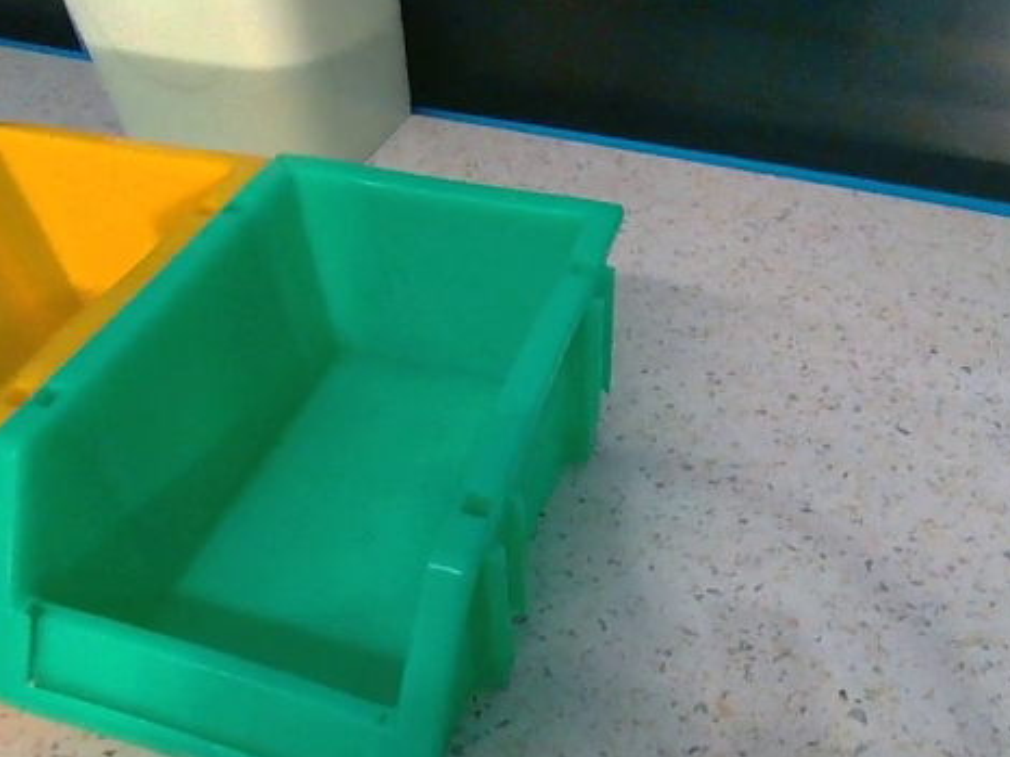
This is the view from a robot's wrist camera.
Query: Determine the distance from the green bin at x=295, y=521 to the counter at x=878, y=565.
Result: 7.4 inches.
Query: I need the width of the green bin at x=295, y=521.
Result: 4.9 inches.
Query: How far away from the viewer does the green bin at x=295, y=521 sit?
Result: 11.0 inches.
